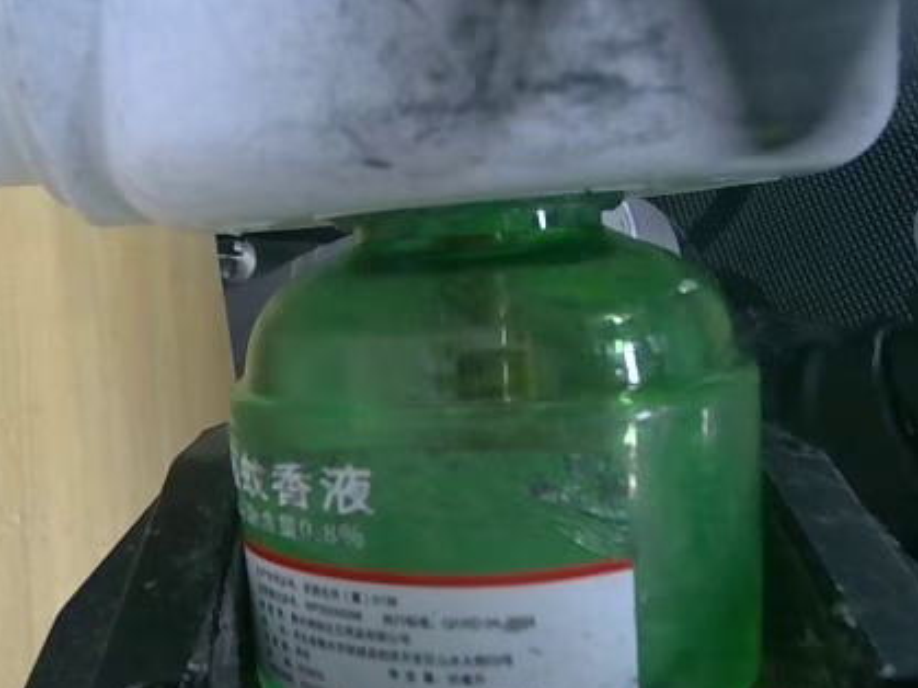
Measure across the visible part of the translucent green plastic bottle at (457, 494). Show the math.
Real size ≈ 3.9 cm
Edge pixels: (241, 513), (756, 469)
Size in the image = √((756 − 241)² + (513 − 469)²) = 517 px
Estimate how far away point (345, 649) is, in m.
0.061
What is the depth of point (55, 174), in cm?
6.0
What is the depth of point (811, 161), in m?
0.060
